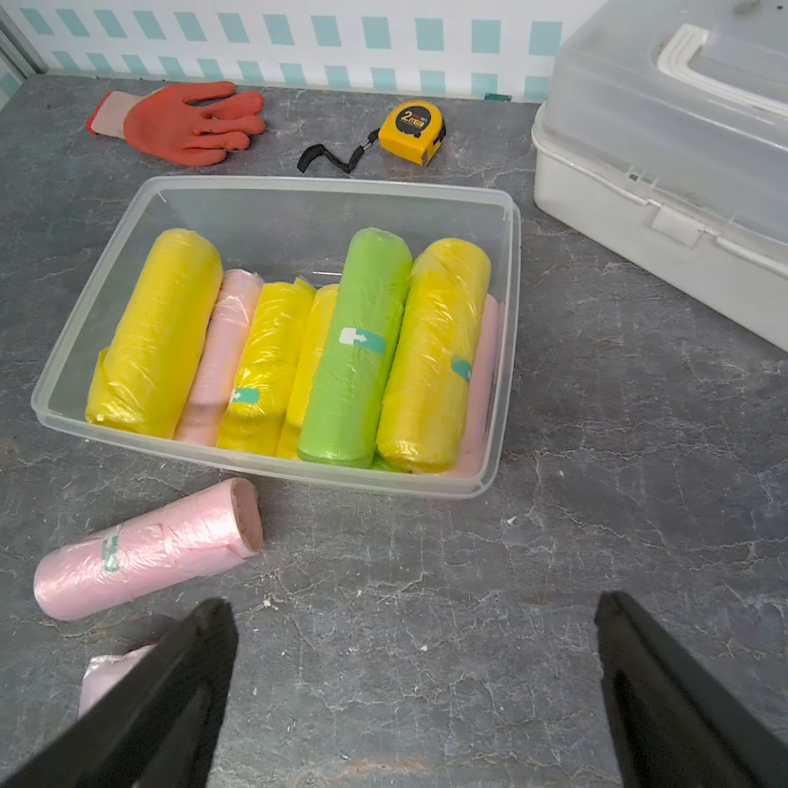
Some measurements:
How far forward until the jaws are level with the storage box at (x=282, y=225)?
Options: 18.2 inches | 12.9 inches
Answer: 12.9 inches
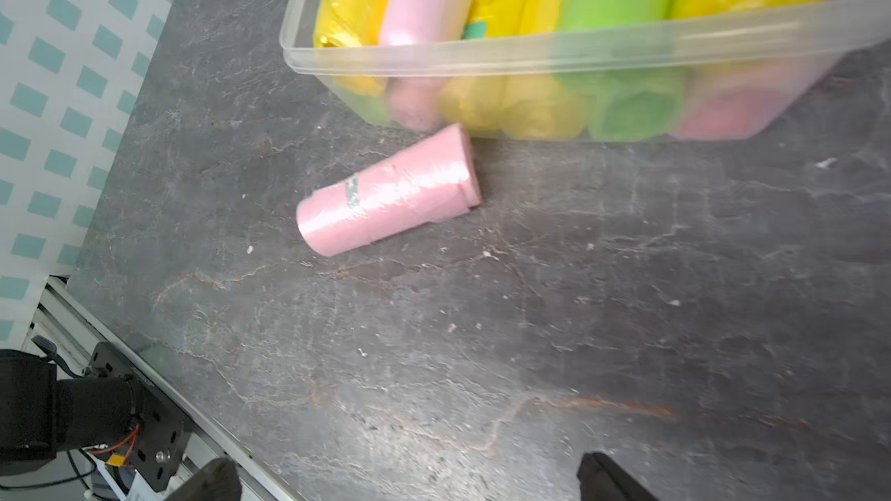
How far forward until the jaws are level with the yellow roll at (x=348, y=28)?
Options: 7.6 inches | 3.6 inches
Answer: 7.6 inches
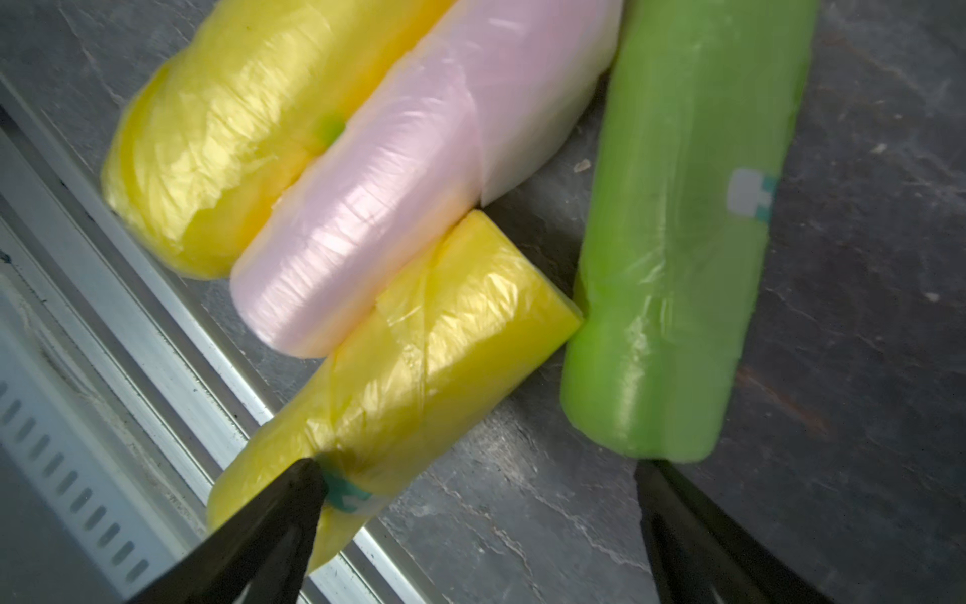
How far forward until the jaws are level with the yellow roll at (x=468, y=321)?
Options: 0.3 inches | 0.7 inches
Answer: 0.7 inches
